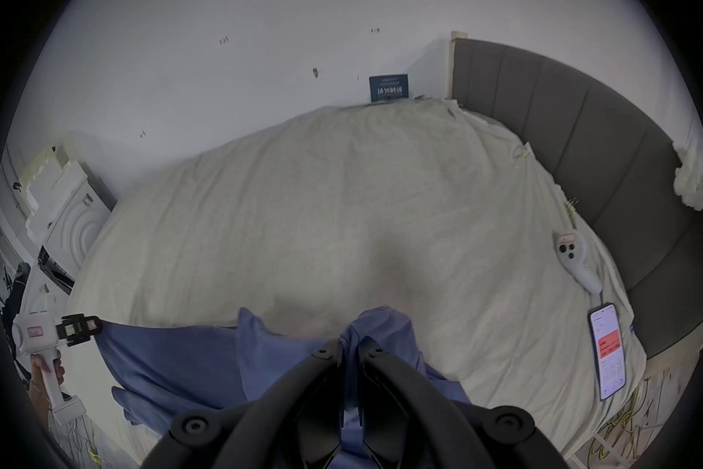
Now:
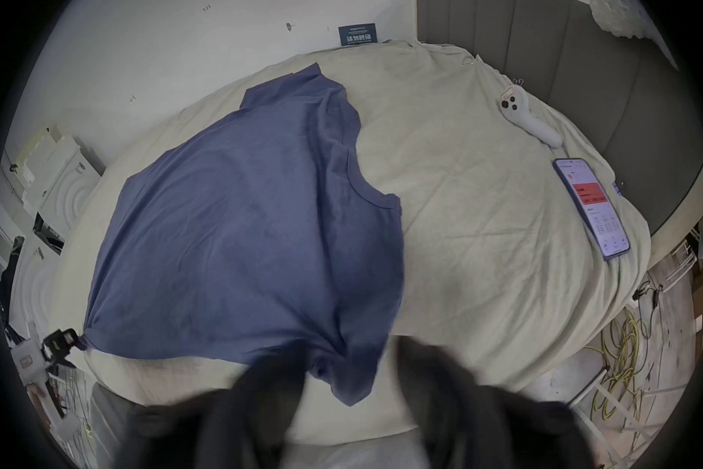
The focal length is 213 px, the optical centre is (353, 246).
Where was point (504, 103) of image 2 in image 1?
[562, 247]
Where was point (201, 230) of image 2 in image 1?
hidden
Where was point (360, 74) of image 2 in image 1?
[416, 179]
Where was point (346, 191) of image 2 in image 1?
hidden
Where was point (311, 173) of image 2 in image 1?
hidden
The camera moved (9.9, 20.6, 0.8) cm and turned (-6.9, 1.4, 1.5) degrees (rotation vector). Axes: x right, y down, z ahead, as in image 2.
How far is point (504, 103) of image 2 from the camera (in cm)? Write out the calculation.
Match in image 1: (562, 247)
Lens distortion: too large to triangulate
Depth ≈ 24.9 cm
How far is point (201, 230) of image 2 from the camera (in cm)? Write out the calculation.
Match in image 1: hidden, so can't triangulate
Depth ≈ 23.0 cm
